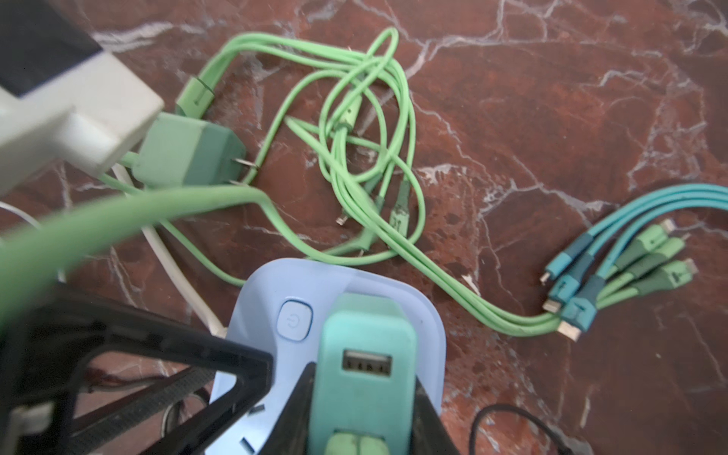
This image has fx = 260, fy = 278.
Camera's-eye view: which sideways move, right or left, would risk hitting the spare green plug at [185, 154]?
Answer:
left
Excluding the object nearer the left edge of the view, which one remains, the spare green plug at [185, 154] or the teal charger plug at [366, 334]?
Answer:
the teal charger plug
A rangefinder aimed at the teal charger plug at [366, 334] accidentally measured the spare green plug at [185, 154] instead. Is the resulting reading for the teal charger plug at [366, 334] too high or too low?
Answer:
too high
